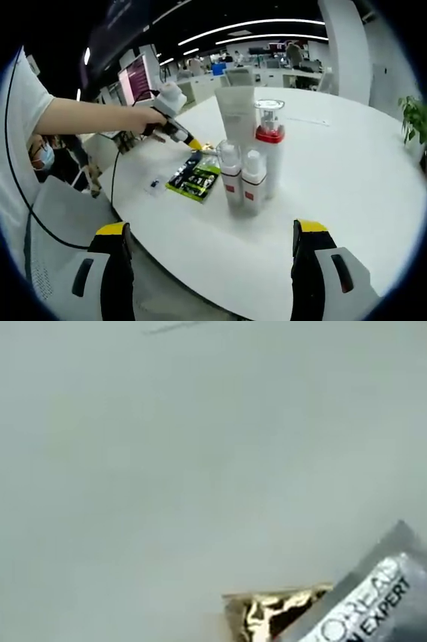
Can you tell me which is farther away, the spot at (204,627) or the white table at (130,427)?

the white table at (130,427)

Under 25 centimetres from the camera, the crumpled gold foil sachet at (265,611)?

yes

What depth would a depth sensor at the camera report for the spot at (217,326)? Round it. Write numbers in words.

thirty centimetres

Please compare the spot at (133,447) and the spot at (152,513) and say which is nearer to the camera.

the spot at (152,513)

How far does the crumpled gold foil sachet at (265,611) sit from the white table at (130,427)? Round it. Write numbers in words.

fifteen centimetres

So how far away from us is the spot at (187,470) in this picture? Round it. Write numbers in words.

eighteen centimetres

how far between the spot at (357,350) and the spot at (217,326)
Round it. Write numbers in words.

fifteen centimetres

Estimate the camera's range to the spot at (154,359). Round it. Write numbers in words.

twenty-six centimetres

